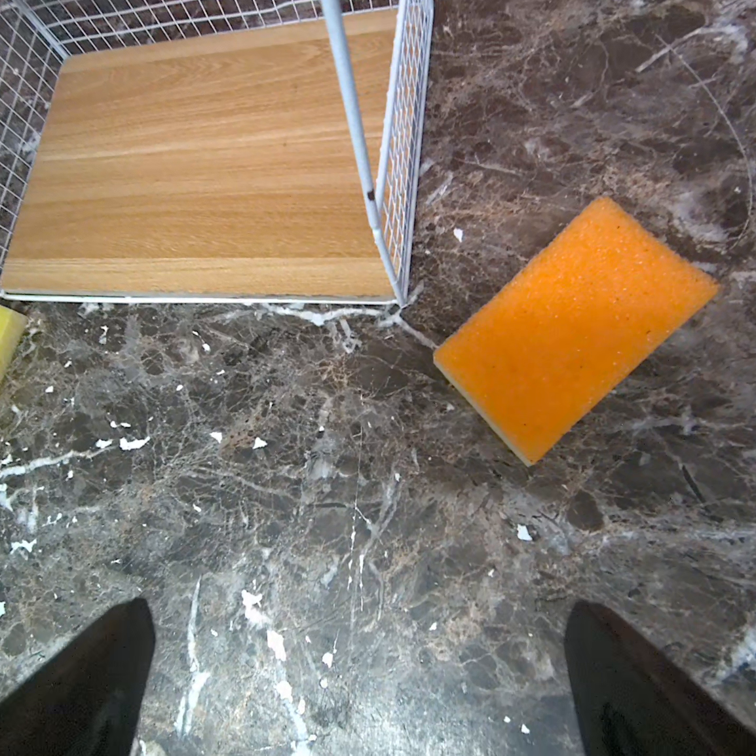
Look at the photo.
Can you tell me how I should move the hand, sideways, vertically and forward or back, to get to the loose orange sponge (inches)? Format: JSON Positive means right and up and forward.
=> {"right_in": 4.3, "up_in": 0.4, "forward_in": 5.5}
